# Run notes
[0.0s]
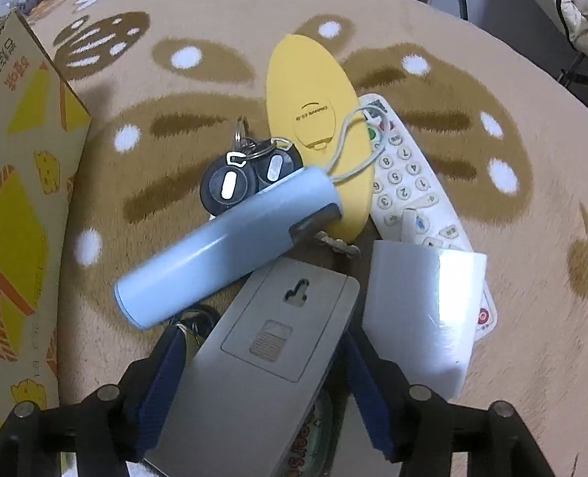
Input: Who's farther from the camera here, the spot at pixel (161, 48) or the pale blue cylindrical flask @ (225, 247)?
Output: the spot at pixel (161, 48)
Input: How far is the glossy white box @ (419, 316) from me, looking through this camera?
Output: 0.112 m
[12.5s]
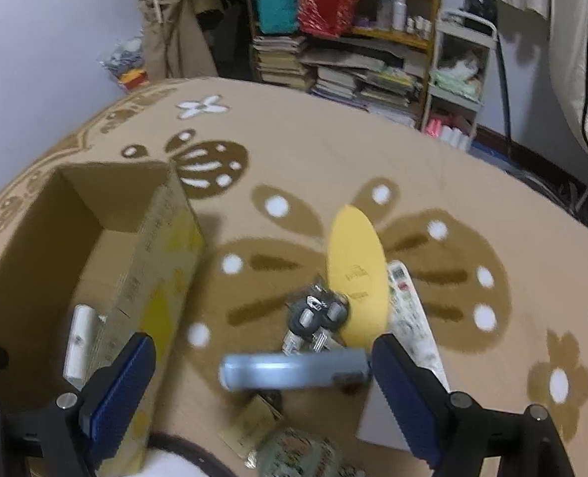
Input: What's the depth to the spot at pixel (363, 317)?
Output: 0.246 m
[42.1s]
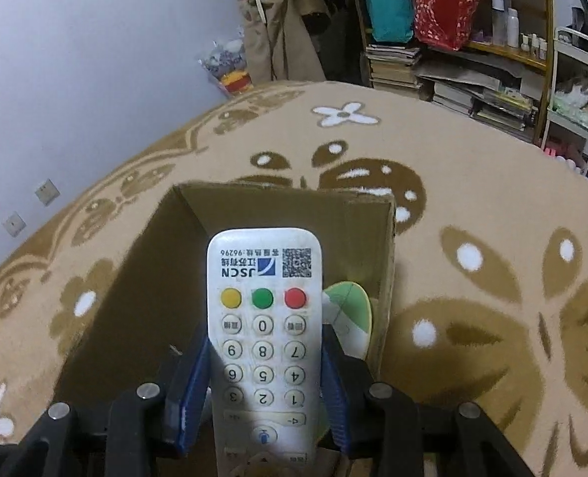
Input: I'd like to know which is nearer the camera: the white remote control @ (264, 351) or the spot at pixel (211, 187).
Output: the white remote control @ (264, 351)
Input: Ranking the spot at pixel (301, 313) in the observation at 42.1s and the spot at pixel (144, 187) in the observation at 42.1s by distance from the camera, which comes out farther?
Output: the spot at pixel (144, 187) in the observation at 42.1s
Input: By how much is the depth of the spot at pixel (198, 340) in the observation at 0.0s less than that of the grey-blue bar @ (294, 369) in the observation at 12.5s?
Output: 0.083 m
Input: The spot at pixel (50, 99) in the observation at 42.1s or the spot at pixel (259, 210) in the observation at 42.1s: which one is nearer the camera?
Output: the spot at pixel (259, 210) in the observation at 42.1s
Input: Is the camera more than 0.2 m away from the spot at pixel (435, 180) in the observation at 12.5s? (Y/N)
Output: Y
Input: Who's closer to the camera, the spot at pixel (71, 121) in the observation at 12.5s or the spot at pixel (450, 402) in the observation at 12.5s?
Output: the spot at pixel (450, 402) in the observation at 12.5s
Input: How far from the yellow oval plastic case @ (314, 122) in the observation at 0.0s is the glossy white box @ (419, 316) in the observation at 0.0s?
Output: 0.112 m
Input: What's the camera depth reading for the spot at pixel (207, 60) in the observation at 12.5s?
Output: 1.084 m
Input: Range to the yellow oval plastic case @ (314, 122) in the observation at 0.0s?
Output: 0.160 m
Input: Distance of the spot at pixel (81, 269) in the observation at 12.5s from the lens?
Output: 0.280 m
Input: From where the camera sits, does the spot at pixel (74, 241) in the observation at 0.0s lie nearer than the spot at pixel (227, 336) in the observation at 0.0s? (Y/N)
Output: N
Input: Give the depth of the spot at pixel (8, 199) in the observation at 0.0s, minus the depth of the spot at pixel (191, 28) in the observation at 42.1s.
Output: -0.927 m
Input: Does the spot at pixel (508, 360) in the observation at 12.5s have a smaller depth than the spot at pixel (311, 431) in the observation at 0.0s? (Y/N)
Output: N
